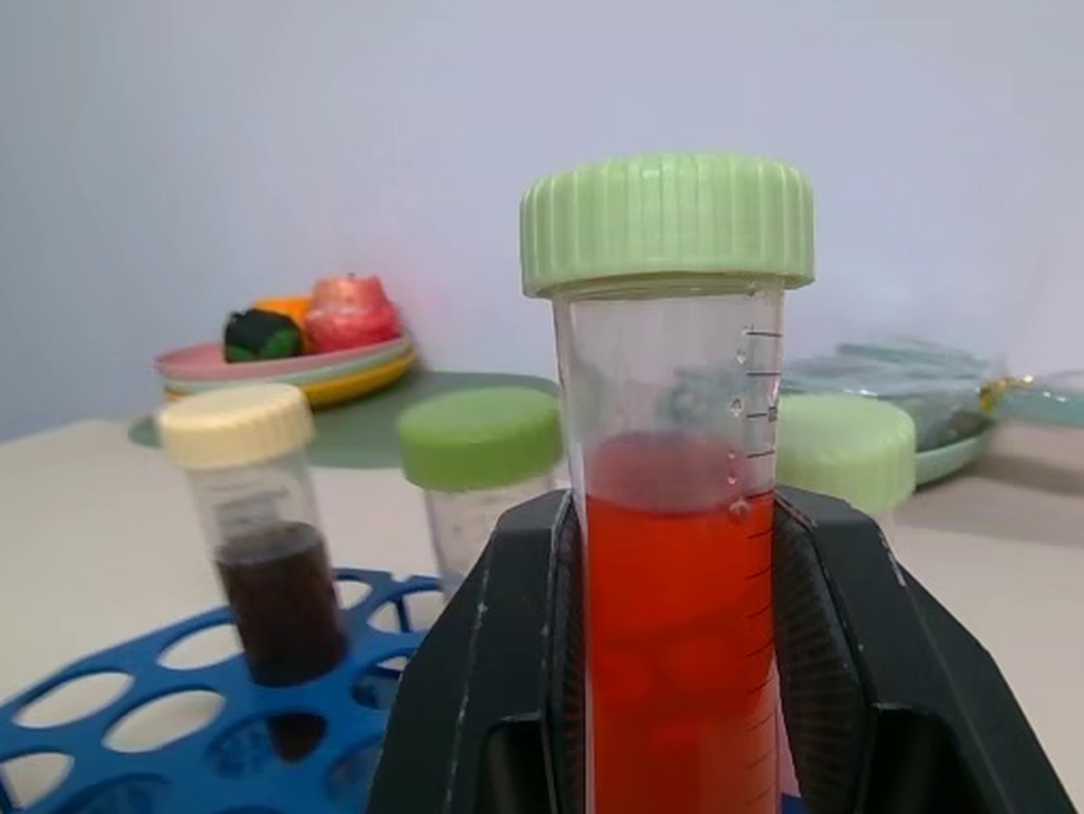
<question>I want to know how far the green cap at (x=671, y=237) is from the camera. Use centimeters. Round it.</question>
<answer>8 cm.</answer>
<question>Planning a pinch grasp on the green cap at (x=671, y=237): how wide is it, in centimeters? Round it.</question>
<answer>1 cm.</answer>
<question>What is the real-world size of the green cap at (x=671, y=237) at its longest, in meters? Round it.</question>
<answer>0.03 m.</answer>
